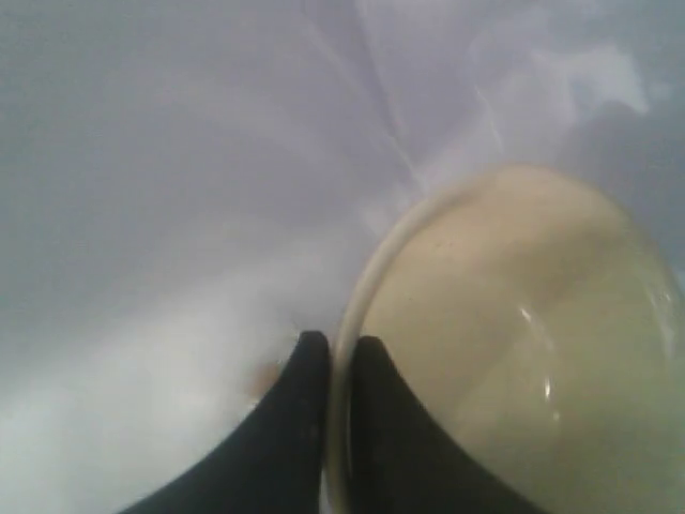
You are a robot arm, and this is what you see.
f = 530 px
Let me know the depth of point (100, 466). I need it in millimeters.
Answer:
It's about 168 mm away.
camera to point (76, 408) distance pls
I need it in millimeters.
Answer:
Looks like 168 mm.
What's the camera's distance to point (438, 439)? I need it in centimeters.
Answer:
Roughly 7.8 cm.
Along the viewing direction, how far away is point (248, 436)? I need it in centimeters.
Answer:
It's 7.6 cm away.
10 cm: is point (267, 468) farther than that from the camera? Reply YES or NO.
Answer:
NO.
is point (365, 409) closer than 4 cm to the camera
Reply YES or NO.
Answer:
NO.
